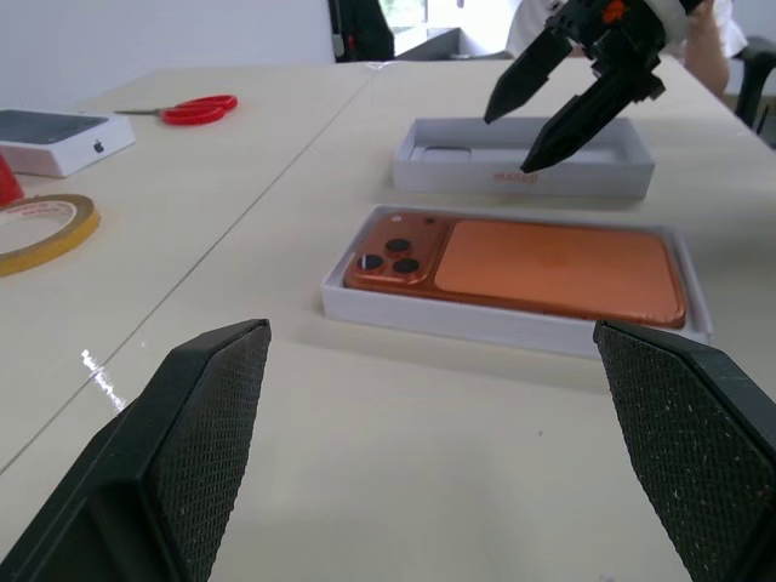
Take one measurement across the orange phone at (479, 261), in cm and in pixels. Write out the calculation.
Actual span ≈ 16.0 cm
Endpoints: (358, 249), (679, 281)
Apparent span = √((679 - 358)² + (281 - 249)²) = 323 px
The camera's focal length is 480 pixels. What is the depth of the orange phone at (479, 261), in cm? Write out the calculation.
Distance from the camera = focal length · actual span / apparent span = 480 · 16.0 / 323 = 23.8 cm
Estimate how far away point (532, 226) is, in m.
0.274
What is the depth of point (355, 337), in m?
0.240
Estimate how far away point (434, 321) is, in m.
0.233
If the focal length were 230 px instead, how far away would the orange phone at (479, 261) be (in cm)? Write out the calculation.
Distance from the camera = focal length · actual span / apparent span = 230 · 16.0 / 323 = 11.4 cm
